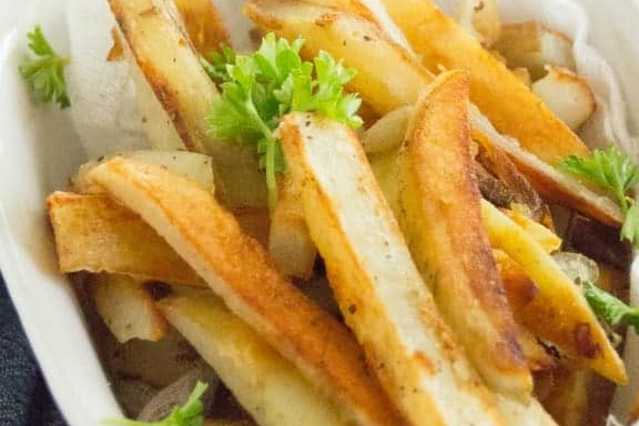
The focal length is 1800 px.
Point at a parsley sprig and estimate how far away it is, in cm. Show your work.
Pixel: (276, 98)
Endpoints: (208, 118), (354, 75)
Size in the image = √((354 - 208)² + (118 - 75)²) = 152 px
True size ≈ 3.4 cm
Depth = focal length · true size / size in the image = 1800 · 3.4 / 152 = 40.3 cm
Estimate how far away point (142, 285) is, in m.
0.399
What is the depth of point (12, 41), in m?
0.458
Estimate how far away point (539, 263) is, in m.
0.391
